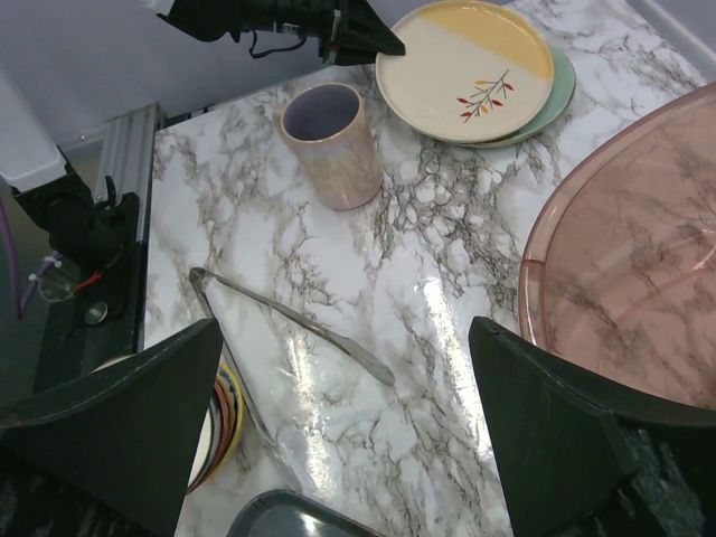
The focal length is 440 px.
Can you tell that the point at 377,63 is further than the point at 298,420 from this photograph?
Yes

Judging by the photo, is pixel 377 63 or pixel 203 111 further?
pixel 203 111

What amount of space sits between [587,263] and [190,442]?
40.6 cm

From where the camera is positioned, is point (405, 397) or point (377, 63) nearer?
point (405, 397)

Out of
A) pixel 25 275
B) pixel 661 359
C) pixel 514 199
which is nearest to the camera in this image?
pixel 661 359

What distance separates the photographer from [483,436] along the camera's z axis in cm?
37.1

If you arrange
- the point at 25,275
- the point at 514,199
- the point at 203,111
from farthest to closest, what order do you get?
the point at 203,111 → the point at 25,275 → the point at 514,199

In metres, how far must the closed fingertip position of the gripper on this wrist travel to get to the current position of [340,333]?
0.30

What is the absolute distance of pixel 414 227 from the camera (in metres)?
0.49

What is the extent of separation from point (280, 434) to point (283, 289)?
6.13 inches

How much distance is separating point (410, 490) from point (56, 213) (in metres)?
0.46

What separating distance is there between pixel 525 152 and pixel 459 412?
0.999 ft

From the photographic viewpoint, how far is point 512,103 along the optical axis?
50.1 centimetres

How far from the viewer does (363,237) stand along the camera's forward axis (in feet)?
1.64

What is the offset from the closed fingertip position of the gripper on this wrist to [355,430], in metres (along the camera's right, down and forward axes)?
(0.001, 0.125, 0.249)

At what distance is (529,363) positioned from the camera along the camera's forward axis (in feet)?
0.33

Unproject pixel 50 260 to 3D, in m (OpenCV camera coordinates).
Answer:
(-0.427, -0.015, 0.598)

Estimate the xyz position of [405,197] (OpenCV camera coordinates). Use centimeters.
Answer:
(5.2, -8.6, 51.3)

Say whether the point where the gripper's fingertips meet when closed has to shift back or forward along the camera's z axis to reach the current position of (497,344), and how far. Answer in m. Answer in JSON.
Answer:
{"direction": "back", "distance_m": 0.030}

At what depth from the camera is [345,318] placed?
0.46m

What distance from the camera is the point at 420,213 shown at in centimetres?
49.8

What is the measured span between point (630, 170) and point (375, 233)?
0.26 meters

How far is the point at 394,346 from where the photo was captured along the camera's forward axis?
0.43 m

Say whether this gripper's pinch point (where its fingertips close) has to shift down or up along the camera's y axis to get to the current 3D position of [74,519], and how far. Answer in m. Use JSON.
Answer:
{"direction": "down", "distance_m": 0.023}

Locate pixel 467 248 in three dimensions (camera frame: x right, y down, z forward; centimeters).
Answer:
(11.1, -2.3, 46.1)

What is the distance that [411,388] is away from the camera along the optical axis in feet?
1.33

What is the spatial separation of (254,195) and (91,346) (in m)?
0.27
